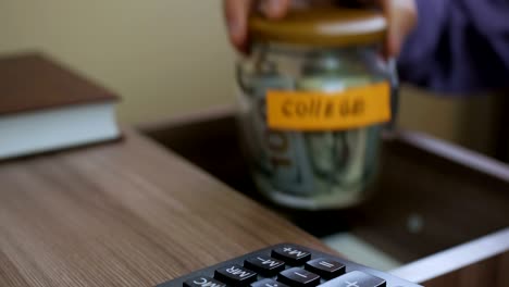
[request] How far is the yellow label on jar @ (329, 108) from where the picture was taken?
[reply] 566 mm
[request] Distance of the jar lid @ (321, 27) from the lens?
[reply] 556 mm
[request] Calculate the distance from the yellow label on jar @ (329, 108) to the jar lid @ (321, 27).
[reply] 45 mm
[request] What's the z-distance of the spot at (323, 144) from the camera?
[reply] 582 mm
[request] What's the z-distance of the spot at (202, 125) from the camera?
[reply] 704 mm
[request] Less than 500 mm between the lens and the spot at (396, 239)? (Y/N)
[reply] N
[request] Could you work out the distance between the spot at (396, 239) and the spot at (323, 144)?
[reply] 96 mm
